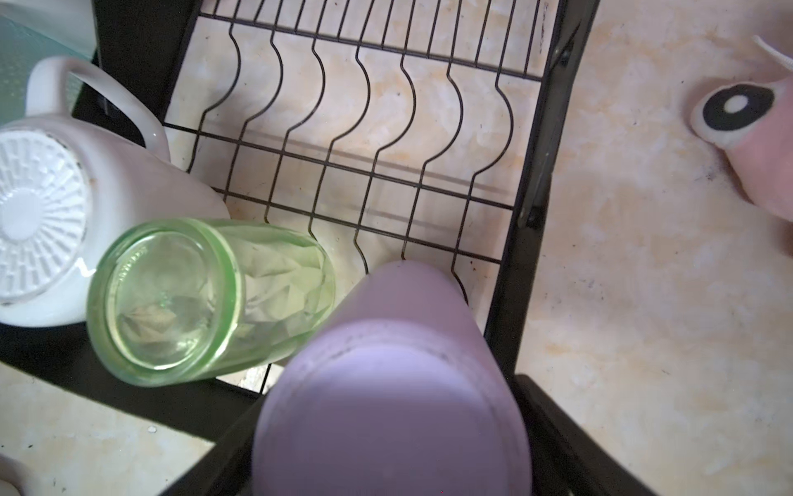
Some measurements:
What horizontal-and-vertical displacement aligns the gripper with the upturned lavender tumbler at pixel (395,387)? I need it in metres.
0.001 m to the left and 0.034 m up, roughly.
